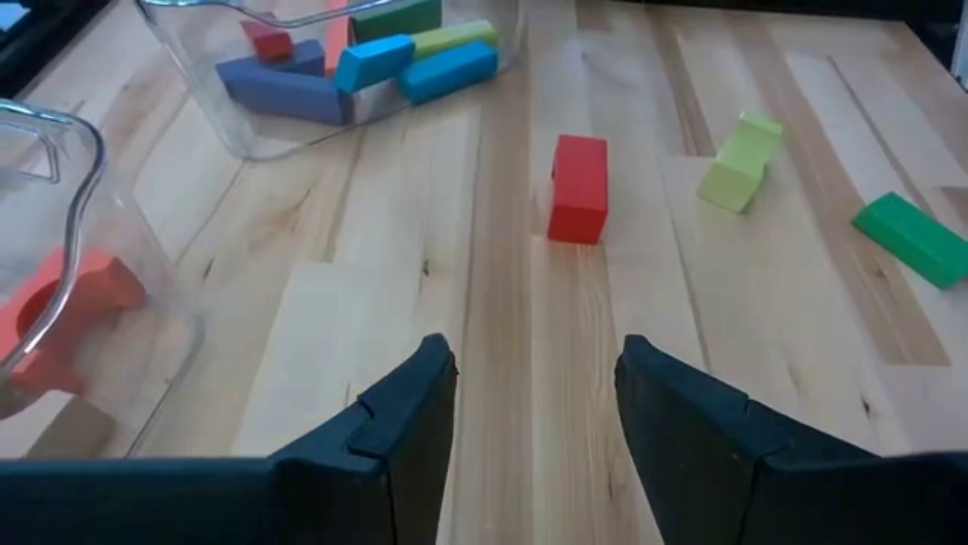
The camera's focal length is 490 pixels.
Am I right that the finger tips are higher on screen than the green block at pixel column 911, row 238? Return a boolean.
False

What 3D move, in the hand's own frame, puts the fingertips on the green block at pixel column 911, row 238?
Right 238 mm, down 20 mm, forward 180 mm

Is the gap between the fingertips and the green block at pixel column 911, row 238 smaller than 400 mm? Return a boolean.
True

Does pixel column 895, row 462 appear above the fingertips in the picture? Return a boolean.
False

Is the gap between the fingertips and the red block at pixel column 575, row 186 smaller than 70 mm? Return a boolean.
False

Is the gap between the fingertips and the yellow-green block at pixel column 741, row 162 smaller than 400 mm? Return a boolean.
True

